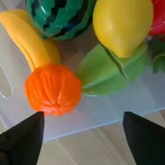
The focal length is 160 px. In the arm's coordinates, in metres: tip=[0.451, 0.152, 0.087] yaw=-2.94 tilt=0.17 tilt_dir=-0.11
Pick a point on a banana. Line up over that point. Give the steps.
Banana: at (26, 35)
Where the gripper would land: (91, 95)
Gap right in the picture ~ -0.064 m
Gap up in the picture ~ 0.057 m
Picture right, in the arm's axes = (cos(yaw), sin(yaw)) = (cos(-2.94), sin(-2.94)) = (-0.980, -0.200)
Picture up, in the arm's axes = (-sin(yaw), cos(yaw)) = (0.200, -0.980)
Move = gap right * picture right + gap up * picture up = -0.064 * (-0.980, -0.200) + 0.057 * (0.200, -0.980) = (0.074, -0.043) m
New position = tip + move = (0.451, 0.152) + (0.074, -0.043) = (0.525, 0.109) m
Distance to move = sqrt(0.074**2 + (-0.043)**2) = 0.086 m
Lined up to begin with (within 0.02 m)? 0.086 >= 0.02, so no
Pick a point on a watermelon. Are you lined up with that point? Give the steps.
Watermelon: at (58, 17)
Where the gripper would land: (91, 95)
Gap right in the picture ~ -0.027 m
Gap up in the picture ~ 0.069 m
Picture right, in the arm's axes = (cos(yaw), sin(yaw)) = (cos(-2.94), sin(-2.94)) = (-0.980, -0.200)
Picture up, in the arm's axes = (-sin(yaw), cos(yaw)) = (0.200, -0.980)
Move = gap right * picture right + gap up * picture up = -0.027 * (-0.980, -0.200) + 0.069 * (0.200, -0.980) = (0.040, -0.062) m
New position = tip + move = (0.451, 0.152) + (0.040, -0.062) = (0.491, 0.090) m
Distance to move = sqrt(0.040**2 + (-0.062)**2) = 0.074 m
Lined up (within 0.02 m)? 0.074 >= 0.02, so no
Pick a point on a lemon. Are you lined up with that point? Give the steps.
Lemon: at (122, 22)
Where the gripper would land: (91, 95)
Gap right in the picture ~ 0.020 m
Gap up in the picture ~ 0.063 m
Picture right, in the arm's axes = (cos(yaw), sin(yaw)) = (cos(-2.94), sin(-2.94)) = (-0.980, -0.200)
Picture up, in the arm's axes = (-sin(yaw), cos(yaw)) = (0.200, -0.980)
Move = gap right * picture right + gap up * picture up = 0.020 * (-0.980, -0.200) + 0.063 * (0.200, -0.980) = (-0.007, -0.066) m
New position = tip + move = (0.451, 0.152) + (-0.007, -0.066) = (0.444, 0.086) m
Distance to move = sqrt((-0.007)**2 + (-0.066)**2) = 0.066 m
Lined up (within 0.02 m)? 0.066 >= 0.02, so no
